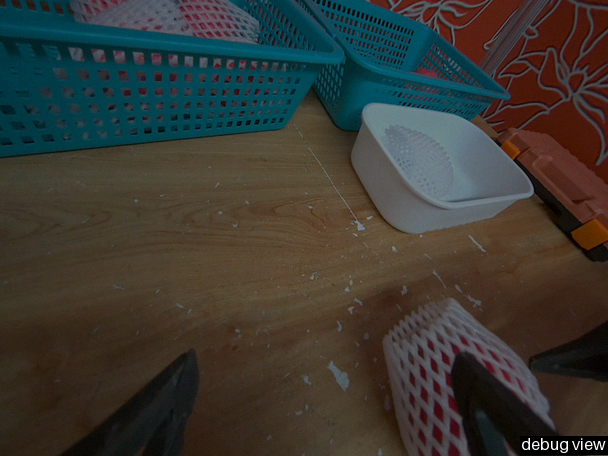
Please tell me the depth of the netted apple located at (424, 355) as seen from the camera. 17.0 centimetres
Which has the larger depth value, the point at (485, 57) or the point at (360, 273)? the point at (485, 57)
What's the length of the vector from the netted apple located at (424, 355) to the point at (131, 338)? 18.7 centimetres
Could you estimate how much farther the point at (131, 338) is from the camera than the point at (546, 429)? 10.9 centimetres
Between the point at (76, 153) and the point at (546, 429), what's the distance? 31.9 centimetres
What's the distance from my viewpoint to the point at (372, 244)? 26.6 centimetres
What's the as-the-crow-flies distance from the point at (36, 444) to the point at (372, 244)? 25.1 centimetres
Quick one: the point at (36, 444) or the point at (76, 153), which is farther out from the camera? the point at (76, 153)
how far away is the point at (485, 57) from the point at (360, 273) 77.8 centimetres
